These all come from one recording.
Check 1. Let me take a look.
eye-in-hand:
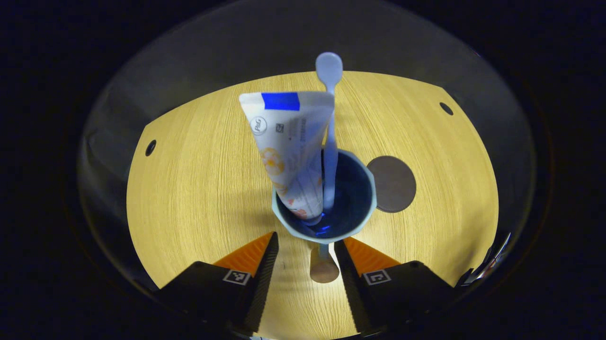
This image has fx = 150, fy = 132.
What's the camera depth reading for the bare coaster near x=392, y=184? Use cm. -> 20.9 cm
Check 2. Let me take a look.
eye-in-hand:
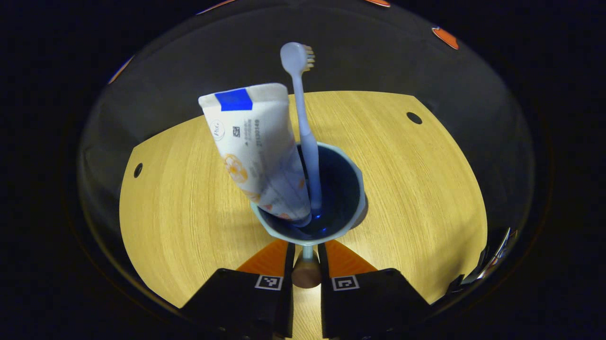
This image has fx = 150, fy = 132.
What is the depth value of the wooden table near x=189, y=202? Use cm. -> 21.6 cm
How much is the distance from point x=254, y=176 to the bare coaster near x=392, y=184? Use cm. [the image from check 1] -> 21.6 cm
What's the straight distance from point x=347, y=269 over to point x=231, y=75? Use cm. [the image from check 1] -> 44.9 cm
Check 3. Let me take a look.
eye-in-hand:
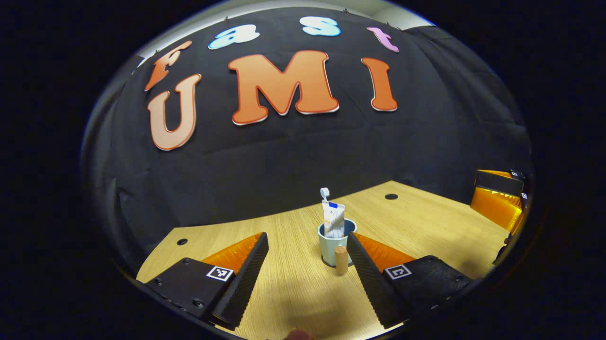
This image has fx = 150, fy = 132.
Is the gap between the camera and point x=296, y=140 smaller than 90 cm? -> Yes
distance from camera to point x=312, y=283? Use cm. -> 21.0 cm
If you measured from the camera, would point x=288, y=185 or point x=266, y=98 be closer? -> Point x=266, y=98
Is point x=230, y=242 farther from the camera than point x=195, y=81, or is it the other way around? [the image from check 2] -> Point x=195, y=81
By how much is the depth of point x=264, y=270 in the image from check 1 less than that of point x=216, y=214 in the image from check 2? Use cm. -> 12.5 cm
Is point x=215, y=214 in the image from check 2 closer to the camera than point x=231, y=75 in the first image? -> Yes
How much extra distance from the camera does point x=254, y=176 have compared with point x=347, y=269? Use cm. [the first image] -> 13.5 cm
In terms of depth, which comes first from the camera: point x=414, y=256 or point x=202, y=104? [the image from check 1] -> Point x=414, y=256
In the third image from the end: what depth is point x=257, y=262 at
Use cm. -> 8.8 cm
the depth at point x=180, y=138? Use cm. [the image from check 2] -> 29.2 cm
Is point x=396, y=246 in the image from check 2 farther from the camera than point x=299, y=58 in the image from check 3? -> No
